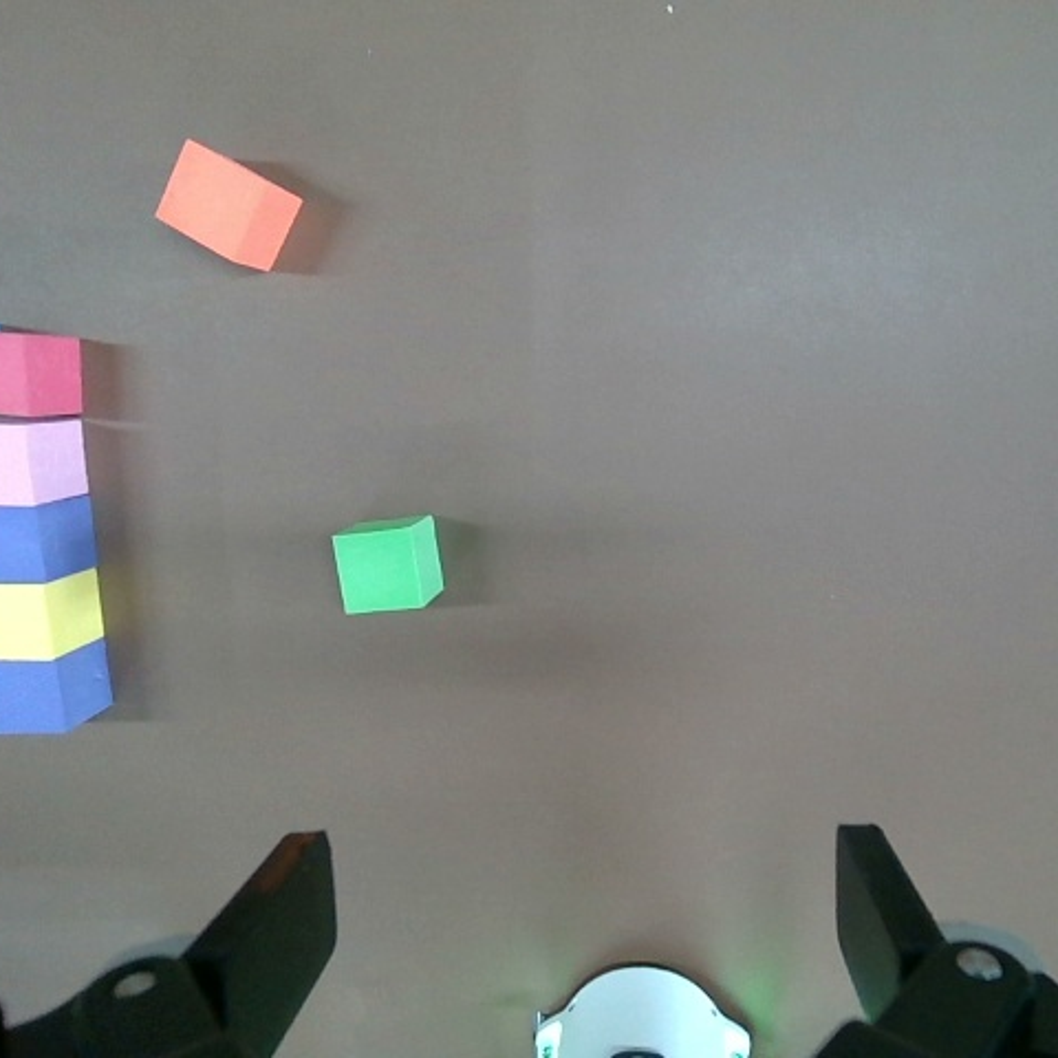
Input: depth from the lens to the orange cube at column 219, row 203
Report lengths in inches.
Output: 23.0
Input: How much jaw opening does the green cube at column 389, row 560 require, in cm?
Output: 7.5
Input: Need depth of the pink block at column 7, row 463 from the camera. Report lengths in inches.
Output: 24.3
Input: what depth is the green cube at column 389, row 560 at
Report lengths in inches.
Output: 24.6
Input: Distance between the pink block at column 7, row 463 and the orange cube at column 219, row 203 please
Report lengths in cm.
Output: 24.9
